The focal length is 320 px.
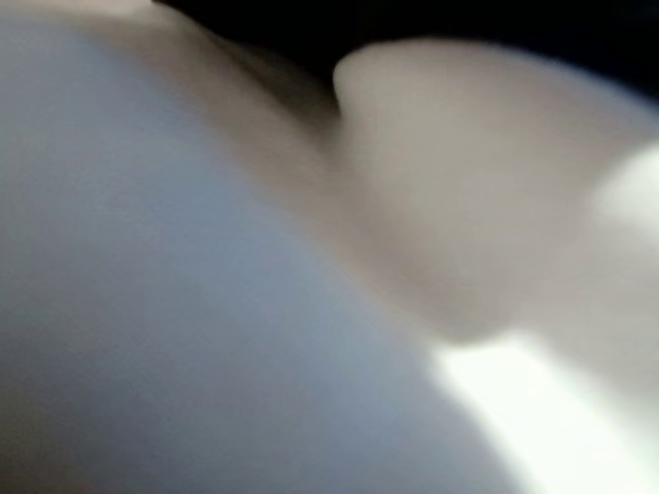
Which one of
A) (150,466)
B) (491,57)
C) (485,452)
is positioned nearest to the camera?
(150,466)

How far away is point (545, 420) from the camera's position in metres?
0.062

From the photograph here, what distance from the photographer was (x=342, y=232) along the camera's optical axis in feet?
0.324

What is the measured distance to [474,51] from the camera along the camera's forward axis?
0.066 meters

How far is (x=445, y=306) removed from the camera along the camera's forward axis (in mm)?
101

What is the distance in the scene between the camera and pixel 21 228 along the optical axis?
42 millimetres

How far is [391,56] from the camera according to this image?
9.0 cm

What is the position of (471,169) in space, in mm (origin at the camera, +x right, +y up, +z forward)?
(38, 31, 98)

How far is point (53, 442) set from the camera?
0.038 metres

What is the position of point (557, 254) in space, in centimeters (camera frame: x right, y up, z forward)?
(3.2, 0.2, 4.9)

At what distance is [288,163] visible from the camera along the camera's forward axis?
10.3 centimetres

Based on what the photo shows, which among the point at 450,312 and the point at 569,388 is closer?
the point at 569,388

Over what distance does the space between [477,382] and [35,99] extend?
11.1 centimetres

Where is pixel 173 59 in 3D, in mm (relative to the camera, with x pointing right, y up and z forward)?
(-29, 36, 54)

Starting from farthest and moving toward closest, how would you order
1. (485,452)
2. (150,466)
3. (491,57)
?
(485,452) > (491,57) > (150,466)

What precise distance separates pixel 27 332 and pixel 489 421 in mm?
99

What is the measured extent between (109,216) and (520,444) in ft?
0.339

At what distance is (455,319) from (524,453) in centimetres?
3.7

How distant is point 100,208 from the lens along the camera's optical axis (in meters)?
0.044

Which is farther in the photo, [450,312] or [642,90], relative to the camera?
[450,312]

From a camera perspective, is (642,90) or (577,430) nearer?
(642,90)

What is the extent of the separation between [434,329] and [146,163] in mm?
83
